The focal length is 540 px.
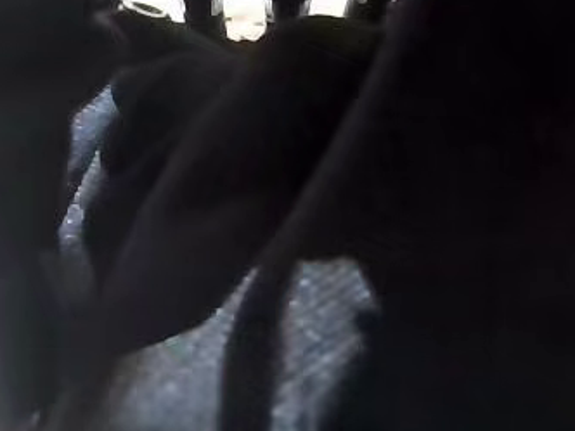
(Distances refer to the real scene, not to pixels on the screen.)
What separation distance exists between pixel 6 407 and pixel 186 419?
1.34 inches

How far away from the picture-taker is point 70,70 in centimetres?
5.8

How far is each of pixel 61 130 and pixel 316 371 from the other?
0.138ft

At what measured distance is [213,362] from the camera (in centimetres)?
6.8

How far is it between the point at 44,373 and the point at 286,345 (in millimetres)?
40

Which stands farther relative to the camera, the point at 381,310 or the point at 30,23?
the point at 381,310

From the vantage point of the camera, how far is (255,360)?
6.7 cm

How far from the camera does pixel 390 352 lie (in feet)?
0.227

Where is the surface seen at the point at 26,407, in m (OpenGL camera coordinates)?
(-0.040, -0.030, -0.081)

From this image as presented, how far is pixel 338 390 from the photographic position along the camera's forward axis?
66 millimetres

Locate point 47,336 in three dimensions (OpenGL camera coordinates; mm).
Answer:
(-36, -18, -79)

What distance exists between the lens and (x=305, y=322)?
0.070m

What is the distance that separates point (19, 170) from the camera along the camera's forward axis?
0.061 meters

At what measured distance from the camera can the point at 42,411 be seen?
8.3cm

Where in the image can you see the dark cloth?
(471, 284)

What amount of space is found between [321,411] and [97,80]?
1.82 inches
